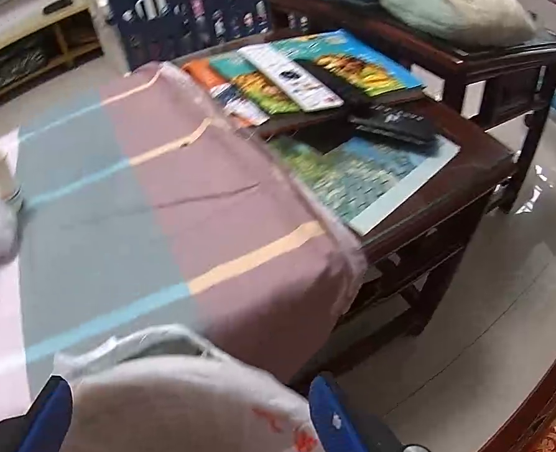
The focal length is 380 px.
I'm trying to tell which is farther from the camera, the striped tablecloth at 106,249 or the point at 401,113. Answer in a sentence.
The point at 401,113 sits farther back.
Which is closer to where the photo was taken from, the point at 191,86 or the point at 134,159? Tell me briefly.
The point at 134,159, by the look of it.
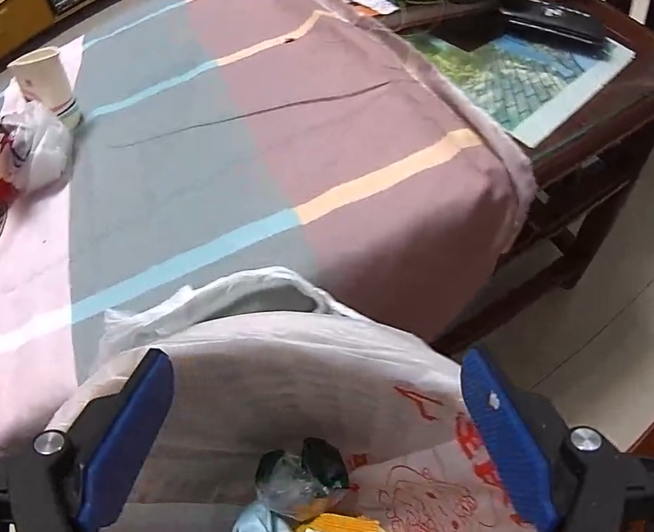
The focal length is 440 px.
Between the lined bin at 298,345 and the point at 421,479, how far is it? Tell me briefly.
approx 110 mm
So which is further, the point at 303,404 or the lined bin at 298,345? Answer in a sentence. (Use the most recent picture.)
That's the point at 303,404.
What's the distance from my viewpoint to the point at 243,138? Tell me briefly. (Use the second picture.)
Estimated at 297 mm.
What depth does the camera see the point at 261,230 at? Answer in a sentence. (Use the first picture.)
I'd estimate 343 mm.
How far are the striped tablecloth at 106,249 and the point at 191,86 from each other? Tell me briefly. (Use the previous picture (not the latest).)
Approximately 302 mm.
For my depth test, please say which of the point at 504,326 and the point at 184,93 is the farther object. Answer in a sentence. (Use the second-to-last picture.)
I think the point at 504,326.
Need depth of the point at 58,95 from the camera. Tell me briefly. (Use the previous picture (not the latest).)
Estimated at 1785 mm.
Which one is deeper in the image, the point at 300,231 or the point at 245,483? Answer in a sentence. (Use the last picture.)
The point at 245,483 is the more distant one.
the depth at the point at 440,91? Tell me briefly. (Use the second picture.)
Around 276 mm.
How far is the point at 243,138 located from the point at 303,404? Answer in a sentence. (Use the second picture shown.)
It comes to 186 mm.
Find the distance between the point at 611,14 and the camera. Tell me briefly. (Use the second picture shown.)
Depth: 344 mm.
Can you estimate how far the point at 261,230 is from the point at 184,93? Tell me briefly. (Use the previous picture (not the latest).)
Roughly 291 mm in a straight line.
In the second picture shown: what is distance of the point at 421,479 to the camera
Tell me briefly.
222 mm or so.
